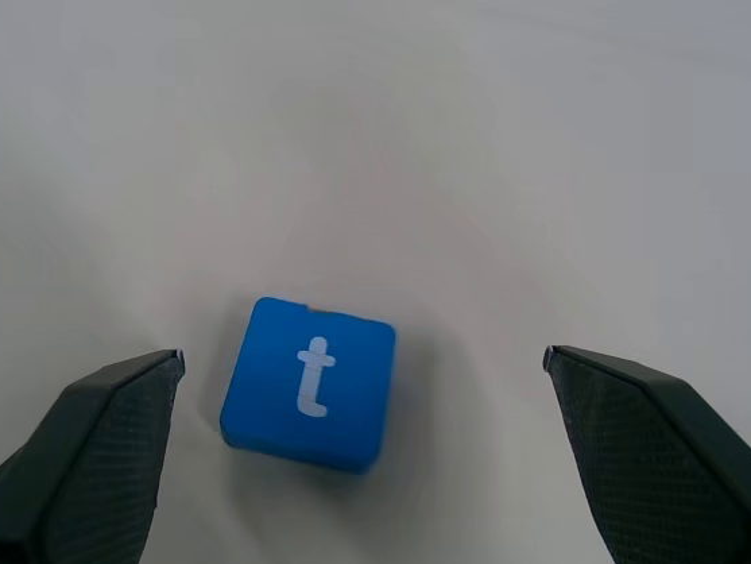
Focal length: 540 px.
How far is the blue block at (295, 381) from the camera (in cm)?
11.5
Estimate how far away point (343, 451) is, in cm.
10.9
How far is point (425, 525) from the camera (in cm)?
11.7
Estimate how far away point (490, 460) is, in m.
0.12
